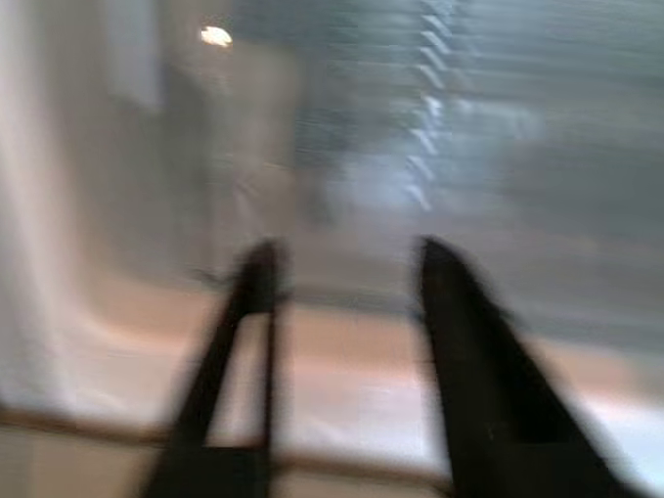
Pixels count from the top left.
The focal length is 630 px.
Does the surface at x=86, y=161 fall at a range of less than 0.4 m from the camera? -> yes
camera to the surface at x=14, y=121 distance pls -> 0.19 m
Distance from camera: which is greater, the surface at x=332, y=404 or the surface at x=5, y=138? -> the surface at x=332, y=404
